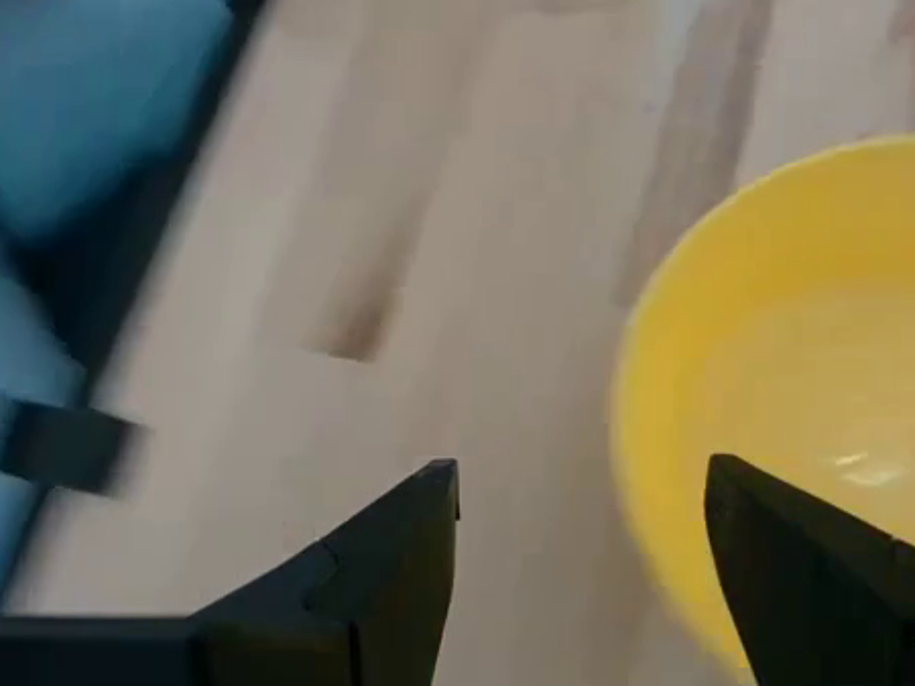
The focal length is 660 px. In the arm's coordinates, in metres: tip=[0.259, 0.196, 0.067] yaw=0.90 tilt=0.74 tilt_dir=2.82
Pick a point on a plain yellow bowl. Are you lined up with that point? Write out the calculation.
Plain yellow bowl: pixel (891, 338)
Spot straight below the gripper: (631, 523)
Offset right in the image ≈ 0.068 m
Offset up in the image ≈ 0.043 m
Image right, in the arm's axes = (cos(yaw), sin(yaw)) = (cos(0.90), sin(0.90)) = (0.622, 0.783)
Image up, in the arm's axes = (-sin(yaw), cos(yaw)) = (-0.783, 0.622)
Move = offset right × image right + offset up × image up = 0.068 × (0.622, 0.783) + 0.043 × (-0.783, 0.622) = (0.009, 0.080) m
Target = tip + move = (0.259, 0.196) + (0.009, 0.080) = (0.268, 0.276) m
Distance to move = √(0.009² + 0.080²) = 0.081 m
Lined up (within 0.02 m)? 0.081 ≥ 0.02, so no
